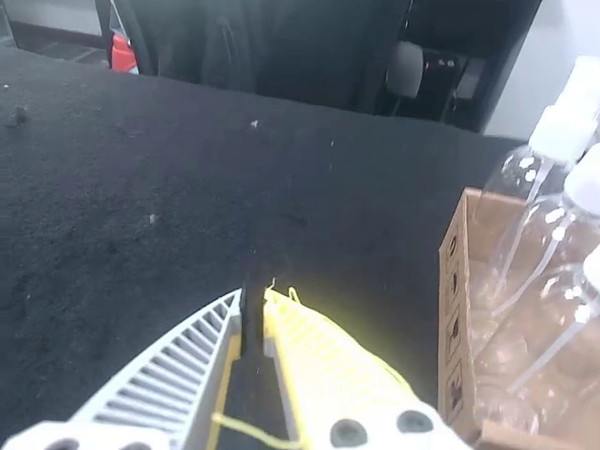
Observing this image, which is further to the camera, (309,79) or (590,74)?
(309,79)

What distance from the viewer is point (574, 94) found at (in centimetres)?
16.7

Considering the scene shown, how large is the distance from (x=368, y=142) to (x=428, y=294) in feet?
0.563

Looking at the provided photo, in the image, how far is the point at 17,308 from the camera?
9.65 inches

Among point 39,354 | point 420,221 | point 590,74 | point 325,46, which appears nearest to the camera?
point 590,74

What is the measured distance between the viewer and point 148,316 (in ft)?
0.812

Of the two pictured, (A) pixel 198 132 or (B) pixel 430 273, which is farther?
(A) pixel 198 132

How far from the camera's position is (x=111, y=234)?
29.3 cm

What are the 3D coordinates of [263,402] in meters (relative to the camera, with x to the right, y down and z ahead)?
(-0.013, 0.088, 0.208)

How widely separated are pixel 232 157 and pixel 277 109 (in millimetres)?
94

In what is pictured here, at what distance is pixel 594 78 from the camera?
16.0 cm

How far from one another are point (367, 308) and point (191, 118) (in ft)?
0.835

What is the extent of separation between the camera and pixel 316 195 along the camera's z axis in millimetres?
330

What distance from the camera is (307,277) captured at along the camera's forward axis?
0.270m

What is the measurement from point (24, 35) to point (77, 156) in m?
2.038

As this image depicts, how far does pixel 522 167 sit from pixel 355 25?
0.460m

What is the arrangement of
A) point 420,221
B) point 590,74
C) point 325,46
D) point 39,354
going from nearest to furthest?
point 590,74, point 39,354, point 420,221, point 325,46

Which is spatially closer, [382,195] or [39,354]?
[39,354]

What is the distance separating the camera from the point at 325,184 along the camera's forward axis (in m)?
0.340

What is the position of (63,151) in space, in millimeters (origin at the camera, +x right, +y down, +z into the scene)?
(-189, -58, 358)

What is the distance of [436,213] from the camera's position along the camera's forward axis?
32.1 centimetres

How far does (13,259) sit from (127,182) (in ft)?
0.312

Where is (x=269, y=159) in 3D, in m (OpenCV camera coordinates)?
(-0.017, -0.052, 0.363)
